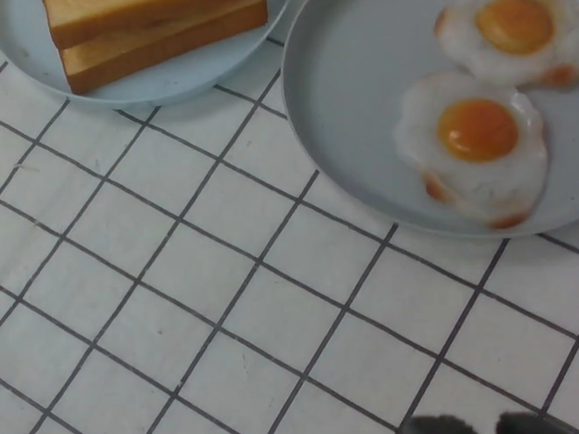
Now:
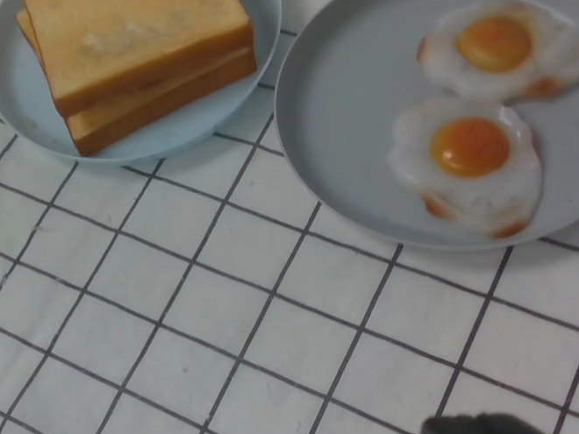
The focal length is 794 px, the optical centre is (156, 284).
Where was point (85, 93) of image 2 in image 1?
[84, 25]
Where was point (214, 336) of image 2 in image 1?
[194, 299]
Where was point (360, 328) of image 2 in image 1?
[345, 307]
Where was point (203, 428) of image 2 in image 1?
[173, 394]
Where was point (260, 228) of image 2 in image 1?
[253, 192]
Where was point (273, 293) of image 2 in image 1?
[259, 261]
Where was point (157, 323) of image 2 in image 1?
[136, 279]
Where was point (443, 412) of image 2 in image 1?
[420, 404]
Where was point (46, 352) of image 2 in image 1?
[18, 298]
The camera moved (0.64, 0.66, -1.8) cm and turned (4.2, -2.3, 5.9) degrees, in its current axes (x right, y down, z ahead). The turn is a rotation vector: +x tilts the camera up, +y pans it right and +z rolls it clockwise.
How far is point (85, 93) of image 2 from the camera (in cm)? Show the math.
Match in image 1: (84, 25)
Lens distortion: small
Without the rotation = (84, 25) rotated by (-4.2, 2.3, -5.9) degrees = (94, 96)
Parallax in x = 94 - 85 = 9 px, too small to triangulate
Estimated depth: about 44.4 cm
